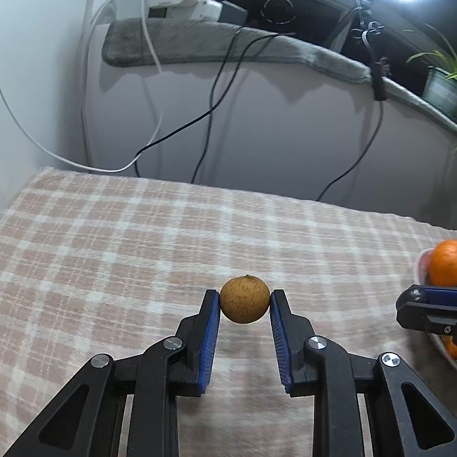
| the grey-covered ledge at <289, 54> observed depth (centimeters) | 28.1 |
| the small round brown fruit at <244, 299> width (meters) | 0.024 |
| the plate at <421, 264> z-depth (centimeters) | 21.9 |
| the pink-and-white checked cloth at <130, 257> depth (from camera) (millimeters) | 185 |
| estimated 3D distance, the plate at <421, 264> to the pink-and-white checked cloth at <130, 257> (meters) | 0.293 |
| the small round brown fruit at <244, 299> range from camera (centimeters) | 11.1 |
